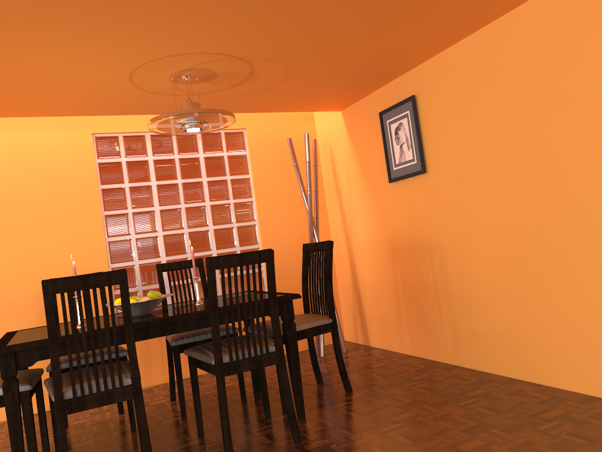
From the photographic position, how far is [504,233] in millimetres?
2535

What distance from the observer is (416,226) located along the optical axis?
3.14 metres

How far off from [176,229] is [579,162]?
8.30 feet

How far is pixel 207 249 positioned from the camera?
3.73 metres

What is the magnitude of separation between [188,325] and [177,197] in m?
1.63

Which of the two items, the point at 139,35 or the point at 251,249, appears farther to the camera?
the point at 251,249

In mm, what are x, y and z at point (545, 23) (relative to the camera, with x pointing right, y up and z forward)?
(1036, 854, 2205)

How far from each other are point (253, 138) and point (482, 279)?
2.02 metres

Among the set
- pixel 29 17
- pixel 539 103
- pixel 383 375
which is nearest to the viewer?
pixel 29 17

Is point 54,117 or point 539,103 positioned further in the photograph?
point 54,117

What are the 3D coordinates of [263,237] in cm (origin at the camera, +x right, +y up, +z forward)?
(-28, -9, 390)

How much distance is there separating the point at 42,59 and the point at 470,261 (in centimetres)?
224

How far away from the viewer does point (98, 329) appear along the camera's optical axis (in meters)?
1.87

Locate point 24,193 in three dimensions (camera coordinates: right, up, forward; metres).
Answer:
(-1.73, 0.20, 3.26)

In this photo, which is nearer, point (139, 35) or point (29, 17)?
point (29, 17)

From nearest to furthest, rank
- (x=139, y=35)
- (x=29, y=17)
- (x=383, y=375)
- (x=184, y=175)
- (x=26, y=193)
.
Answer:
(x=29, y=17)
(x=139, y=35)
(x=383, y=375)
(x=26, y=193)
(x=184, y=175)

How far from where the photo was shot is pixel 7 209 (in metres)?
3.21

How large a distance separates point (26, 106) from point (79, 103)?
0.26m

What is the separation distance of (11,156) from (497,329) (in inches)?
119

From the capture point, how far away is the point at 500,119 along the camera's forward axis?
248 centimetres

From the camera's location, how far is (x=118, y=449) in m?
2.35

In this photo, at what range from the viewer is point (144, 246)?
11.6 ft

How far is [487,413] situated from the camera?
2.17m
